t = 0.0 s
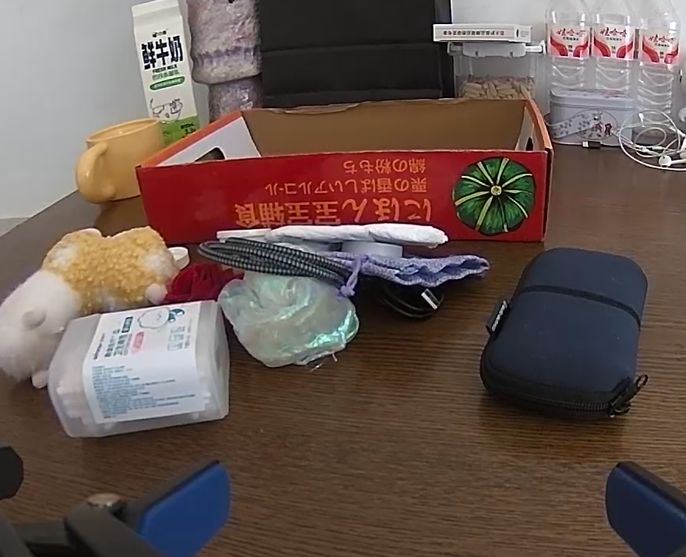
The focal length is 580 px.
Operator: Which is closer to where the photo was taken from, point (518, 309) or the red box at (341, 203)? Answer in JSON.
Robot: {"estimate": "point (518, 309)"}
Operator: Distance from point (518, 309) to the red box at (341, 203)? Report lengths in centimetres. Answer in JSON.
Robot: {"estimate_cm": 19}
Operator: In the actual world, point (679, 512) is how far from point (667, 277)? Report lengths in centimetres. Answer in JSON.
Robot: {"estimate_cm": 31}
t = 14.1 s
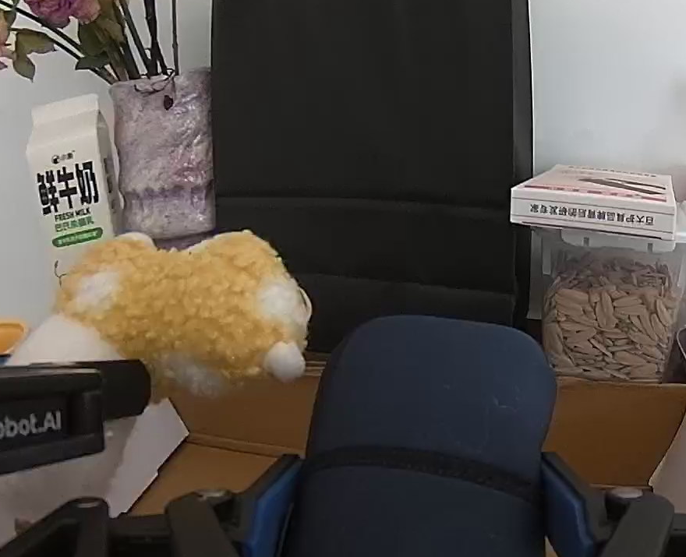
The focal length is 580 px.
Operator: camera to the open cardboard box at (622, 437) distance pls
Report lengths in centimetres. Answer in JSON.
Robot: {"estimate_cm": 27}
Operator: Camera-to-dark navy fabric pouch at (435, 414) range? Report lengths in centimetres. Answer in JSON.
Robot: {"estimate_cm": 12}
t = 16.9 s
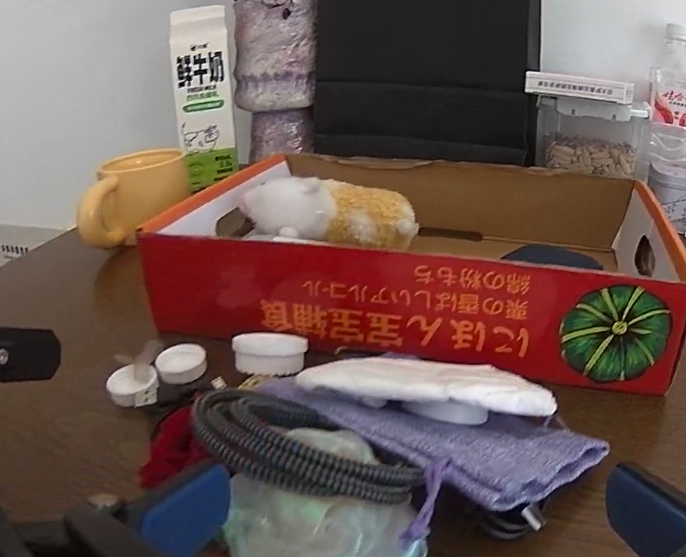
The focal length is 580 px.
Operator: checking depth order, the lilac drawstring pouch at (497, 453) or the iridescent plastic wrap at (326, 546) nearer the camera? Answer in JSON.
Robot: {"estimate": "iridescent plastic wrap"}
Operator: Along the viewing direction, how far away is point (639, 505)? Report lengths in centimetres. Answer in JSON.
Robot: {"estimate_cm": 10}
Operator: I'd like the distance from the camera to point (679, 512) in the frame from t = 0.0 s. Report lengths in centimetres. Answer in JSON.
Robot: {"estimate_cm": 8}
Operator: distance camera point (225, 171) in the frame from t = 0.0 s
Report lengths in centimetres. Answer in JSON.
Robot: {"estimate_cm": 44}
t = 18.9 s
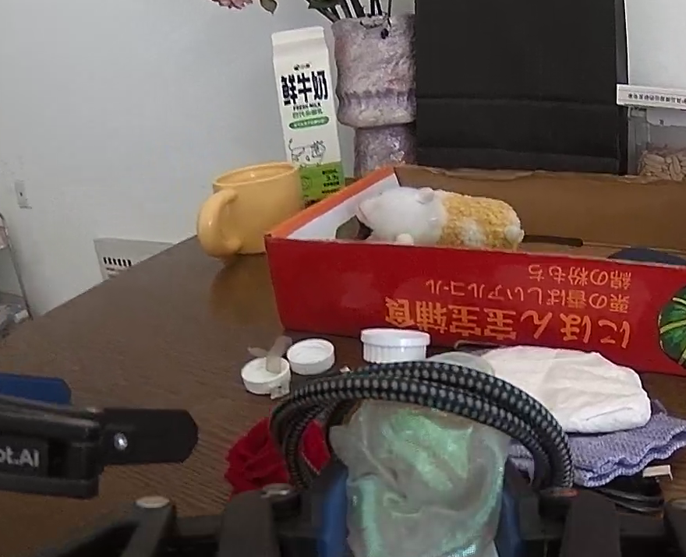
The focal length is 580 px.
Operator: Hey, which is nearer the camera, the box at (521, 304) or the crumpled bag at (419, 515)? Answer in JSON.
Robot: {"estimate": "crumpled bag"}
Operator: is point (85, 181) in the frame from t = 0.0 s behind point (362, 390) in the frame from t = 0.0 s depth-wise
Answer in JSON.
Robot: {"estimate": true}
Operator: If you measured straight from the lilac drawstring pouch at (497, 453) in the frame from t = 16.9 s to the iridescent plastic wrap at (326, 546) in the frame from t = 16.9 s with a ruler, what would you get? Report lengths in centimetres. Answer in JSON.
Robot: {"estimate_cm": 8}
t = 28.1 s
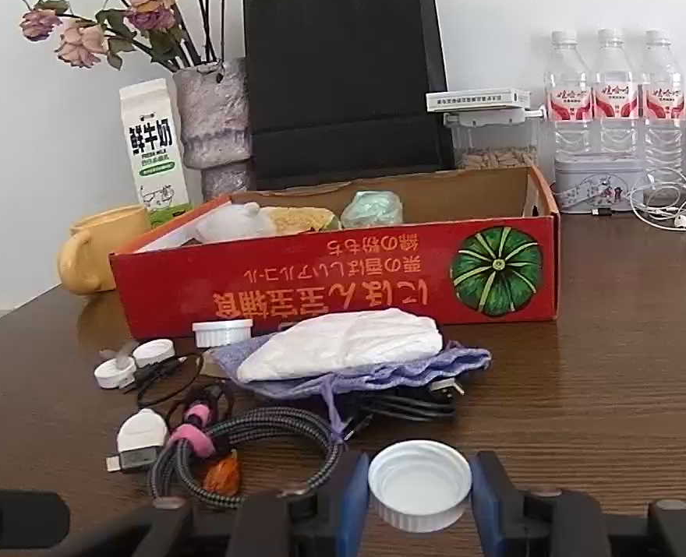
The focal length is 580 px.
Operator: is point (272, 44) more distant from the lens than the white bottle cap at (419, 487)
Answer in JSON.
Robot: {"estimate": true}
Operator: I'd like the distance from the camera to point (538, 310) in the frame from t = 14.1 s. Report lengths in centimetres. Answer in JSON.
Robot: {"estimate_cm": 43}
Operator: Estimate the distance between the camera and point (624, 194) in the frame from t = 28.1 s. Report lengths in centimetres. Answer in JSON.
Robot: {"estimate_cm": 61}
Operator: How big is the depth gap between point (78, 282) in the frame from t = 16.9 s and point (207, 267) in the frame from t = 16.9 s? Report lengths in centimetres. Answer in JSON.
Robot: {"estimate_cm": 13}
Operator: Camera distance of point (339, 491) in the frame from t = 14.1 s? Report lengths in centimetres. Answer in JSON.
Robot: {"estimate_cm": 11}
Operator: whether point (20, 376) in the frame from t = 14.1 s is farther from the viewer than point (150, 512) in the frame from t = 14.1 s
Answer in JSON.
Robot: {"estimate": false}
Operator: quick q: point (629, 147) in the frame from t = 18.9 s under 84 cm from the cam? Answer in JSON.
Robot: {"estimate": true}
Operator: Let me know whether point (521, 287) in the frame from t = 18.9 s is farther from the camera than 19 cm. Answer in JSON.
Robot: {"estimate": true}
